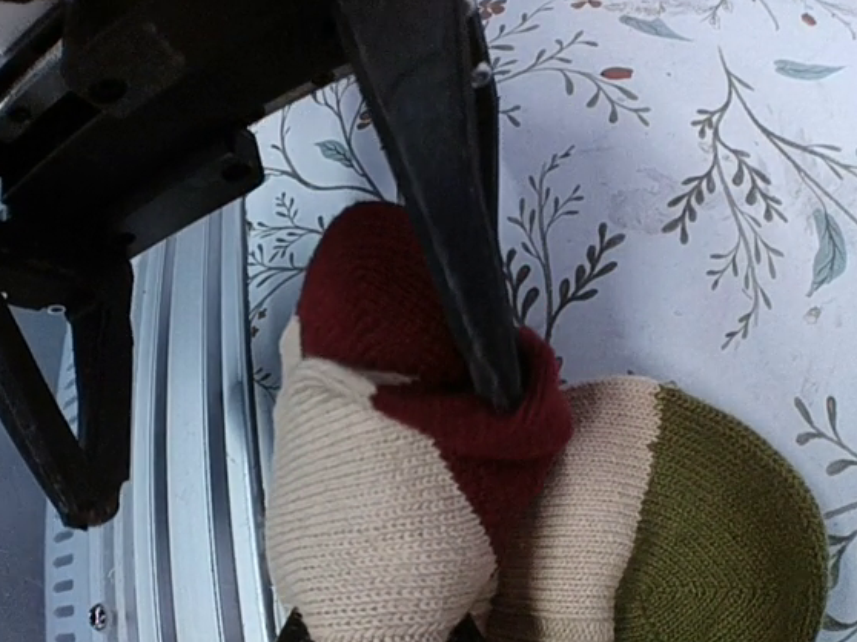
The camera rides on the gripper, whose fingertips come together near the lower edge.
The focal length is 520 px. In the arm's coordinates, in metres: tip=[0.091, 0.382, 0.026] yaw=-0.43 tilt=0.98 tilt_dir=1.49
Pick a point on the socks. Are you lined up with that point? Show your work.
Socks: at (387, 516)
Where the gripper would land if lowered vertically: (381, 625)
Gap right in the image ≈ 0.014 m
Gap up in the image ≈ 0.017 m
Image right, in the arm's axes = (cos(yaw), sin(yaw)) = (cos(-0.43), sin(-0.43)) = (0.909, -0.417)
Image up, in the arm's axes = (-sin(yaw), cos(yaw)) = (0.417, 0.909)
Move = gap right × image right + gap up × image up = 0.014 × (0.909, -0.417) + 0.017 × (0.417, 0.909) = (0.020, 0.010) m
New position = tip + move = (0.091, 0.382) + (0.020, 0.010) = (0.111, 0.392) m
Distance to move = √(0.020² + 0.010²) = 0.022 m
Lined up (within 0.02 m)? 0.022 ≥ 0.02, so no
